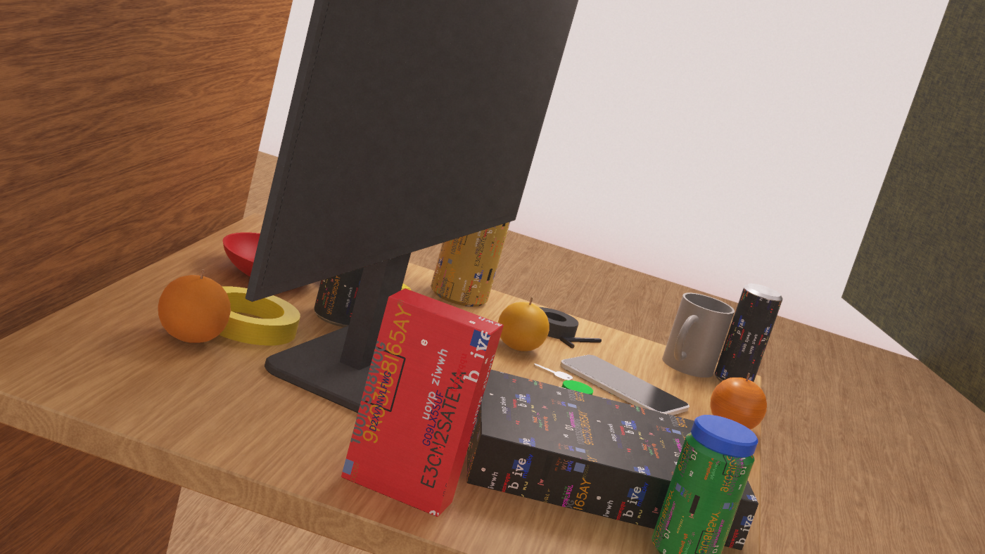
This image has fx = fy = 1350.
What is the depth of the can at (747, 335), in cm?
172.1
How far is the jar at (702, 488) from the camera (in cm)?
121.7
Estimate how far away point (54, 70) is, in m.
1.293
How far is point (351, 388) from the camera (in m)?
1.411
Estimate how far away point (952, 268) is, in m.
5.899
